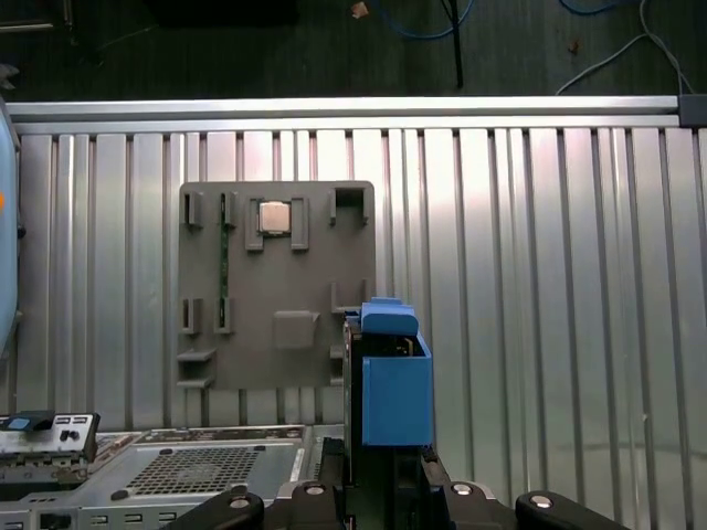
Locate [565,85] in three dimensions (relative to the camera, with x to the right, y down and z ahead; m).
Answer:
(0.656, -0.574, 1.346)

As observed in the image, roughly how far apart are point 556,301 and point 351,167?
0.874 ft

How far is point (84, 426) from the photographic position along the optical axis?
0.33 metres

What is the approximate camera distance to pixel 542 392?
0.47 meters

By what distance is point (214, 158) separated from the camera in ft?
1.54

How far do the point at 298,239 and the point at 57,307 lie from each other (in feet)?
0.86

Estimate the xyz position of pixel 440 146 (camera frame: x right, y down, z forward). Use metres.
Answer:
(0.095, -0.136, 0.481)

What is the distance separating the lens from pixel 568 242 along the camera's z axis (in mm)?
478

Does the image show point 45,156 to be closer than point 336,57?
Yes

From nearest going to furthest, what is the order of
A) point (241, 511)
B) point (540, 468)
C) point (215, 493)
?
point (241, 511) → point (215, 493) → point (540, 468)

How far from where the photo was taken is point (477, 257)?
47.3 cm

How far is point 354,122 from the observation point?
1.568ft

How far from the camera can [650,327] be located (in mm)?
474

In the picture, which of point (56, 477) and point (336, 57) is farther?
point (336, 57)

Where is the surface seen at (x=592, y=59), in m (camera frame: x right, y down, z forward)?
(0.750, -0.664, 1.359)

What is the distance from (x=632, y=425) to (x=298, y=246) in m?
0.41

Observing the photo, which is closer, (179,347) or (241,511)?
(241,511)

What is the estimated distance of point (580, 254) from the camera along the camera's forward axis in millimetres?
477

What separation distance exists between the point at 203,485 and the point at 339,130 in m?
0.36

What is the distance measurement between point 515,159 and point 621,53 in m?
1.24

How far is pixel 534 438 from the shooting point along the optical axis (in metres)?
0.46

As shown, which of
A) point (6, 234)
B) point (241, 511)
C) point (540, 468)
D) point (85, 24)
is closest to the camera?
point (241, 511)

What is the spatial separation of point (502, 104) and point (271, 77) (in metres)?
0.99
